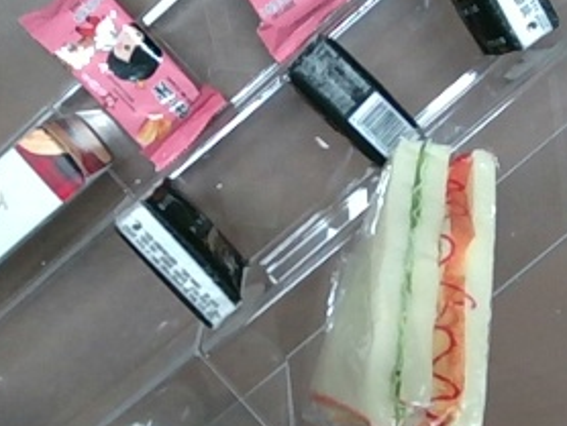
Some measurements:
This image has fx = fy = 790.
> Looking at the small black packet @ (353, 100), how wide is it?
Approx. 3.0 cm
> Along its longest axis, how long is the small black packet @ (353, 100)?
Approx. 6.4 cm
> How much distance separates the camera from the small black packet @ (353, 100)?
Approx. 38.6 cm
